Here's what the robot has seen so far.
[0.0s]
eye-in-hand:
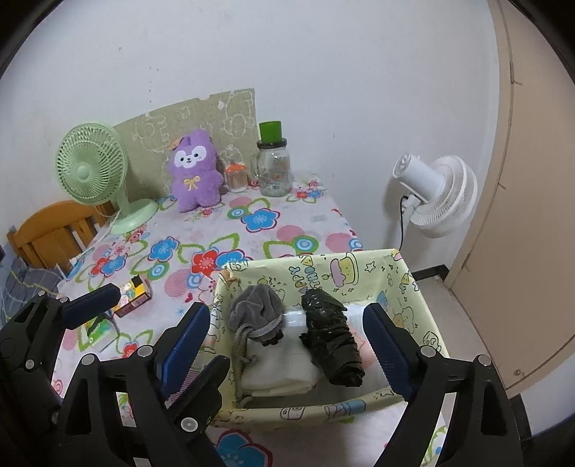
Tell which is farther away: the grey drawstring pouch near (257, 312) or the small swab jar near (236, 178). the small swab jar
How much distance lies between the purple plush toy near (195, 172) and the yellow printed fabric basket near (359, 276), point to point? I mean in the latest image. 18.3in
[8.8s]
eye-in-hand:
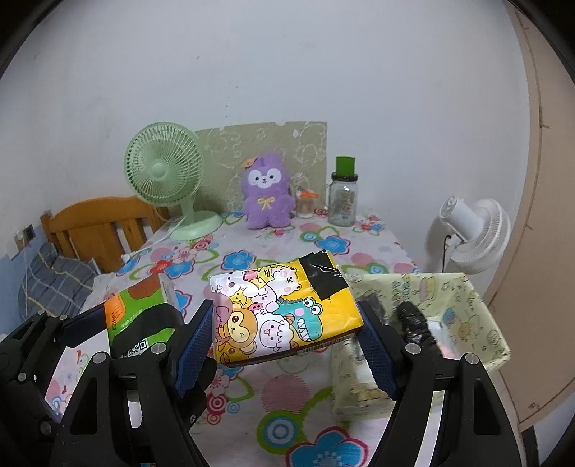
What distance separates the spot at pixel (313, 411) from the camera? 8.0in
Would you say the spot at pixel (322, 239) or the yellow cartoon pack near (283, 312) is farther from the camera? the spot at pixel (322, 239)
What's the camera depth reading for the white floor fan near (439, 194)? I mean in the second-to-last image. 21.3in
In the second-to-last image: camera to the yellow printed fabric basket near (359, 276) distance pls 9.6in
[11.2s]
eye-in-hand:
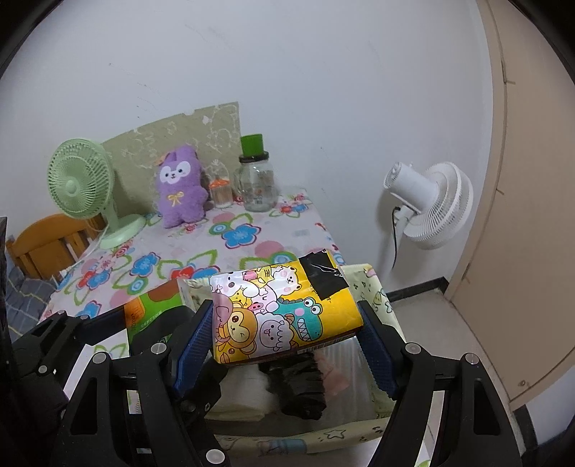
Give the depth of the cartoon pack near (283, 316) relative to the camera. 4.1in
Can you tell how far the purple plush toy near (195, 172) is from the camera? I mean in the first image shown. 19.9in
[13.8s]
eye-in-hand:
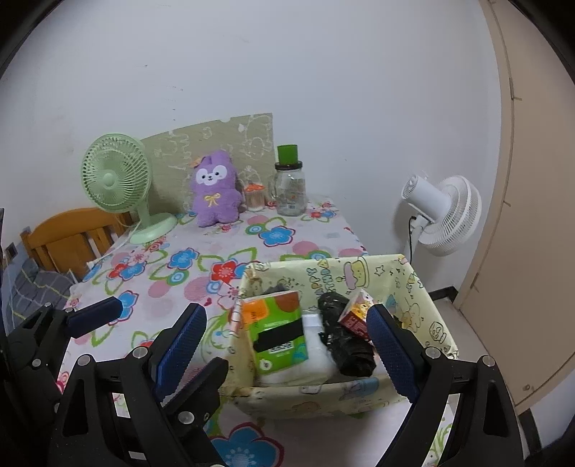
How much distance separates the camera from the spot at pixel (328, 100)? 22.2in
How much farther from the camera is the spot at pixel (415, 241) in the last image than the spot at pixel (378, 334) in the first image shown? 22.9in
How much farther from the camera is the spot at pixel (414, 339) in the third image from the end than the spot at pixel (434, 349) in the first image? 6.0in
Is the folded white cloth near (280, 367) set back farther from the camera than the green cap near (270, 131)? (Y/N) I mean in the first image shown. N
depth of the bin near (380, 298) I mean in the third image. 6.9in
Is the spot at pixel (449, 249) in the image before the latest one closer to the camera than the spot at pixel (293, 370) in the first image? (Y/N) N
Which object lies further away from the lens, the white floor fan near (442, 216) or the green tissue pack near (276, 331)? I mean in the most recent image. the white floor fan
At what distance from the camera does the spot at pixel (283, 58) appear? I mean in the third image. 17.6in
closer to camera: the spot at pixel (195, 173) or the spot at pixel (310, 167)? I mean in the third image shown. the spot at pixel (195, 173)
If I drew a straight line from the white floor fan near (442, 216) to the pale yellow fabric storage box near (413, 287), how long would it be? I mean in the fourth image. 20.8in
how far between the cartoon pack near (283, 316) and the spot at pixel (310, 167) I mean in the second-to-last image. 24.2in
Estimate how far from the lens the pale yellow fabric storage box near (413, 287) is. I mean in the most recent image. 8.3in
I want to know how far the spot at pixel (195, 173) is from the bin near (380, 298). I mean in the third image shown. 20.8in
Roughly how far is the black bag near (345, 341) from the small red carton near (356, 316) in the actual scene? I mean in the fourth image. 1.3in
